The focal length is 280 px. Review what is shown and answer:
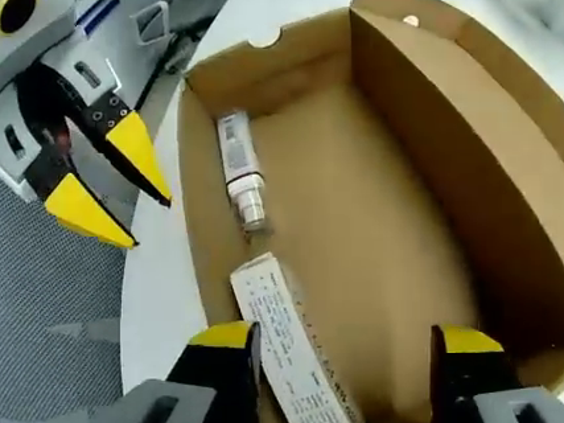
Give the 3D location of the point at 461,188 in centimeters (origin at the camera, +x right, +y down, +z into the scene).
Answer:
(10.9, -1.3, 14.6)

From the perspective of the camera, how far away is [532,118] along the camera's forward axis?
175mm

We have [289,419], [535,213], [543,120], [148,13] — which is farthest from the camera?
[148,13]

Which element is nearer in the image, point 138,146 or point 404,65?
point 138,146

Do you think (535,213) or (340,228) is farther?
(340,228)

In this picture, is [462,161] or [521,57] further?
[521,57]

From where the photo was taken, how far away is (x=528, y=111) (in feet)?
0.584

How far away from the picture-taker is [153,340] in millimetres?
211

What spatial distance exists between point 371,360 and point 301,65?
24.2 centimetres

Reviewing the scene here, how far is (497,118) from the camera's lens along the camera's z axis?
13.5cm

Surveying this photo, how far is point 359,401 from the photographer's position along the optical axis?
0.150m

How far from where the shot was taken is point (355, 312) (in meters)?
0.175

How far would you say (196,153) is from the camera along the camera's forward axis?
0.183 m

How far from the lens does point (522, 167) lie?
0.105 metres

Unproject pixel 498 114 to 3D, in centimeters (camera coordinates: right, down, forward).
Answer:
(14.8, -6.8, 14.3)

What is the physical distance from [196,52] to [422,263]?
0.425m

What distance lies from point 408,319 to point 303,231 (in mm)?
99

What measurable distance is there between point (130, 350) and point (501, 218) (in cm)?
30.8

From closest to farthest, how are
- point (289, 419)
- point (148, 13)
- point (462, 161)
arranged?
point (289, 419) < point (462, 161) < point (148, 13)

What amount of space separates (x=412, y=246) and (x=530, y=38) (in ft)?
1.281

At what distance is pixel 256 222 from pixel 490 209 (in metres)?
0.155

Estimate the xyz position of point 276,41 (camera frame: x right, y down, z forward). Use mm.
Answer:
(-11, -137, 199)

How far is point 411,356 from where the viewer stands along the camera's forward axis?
15.2 centimetres
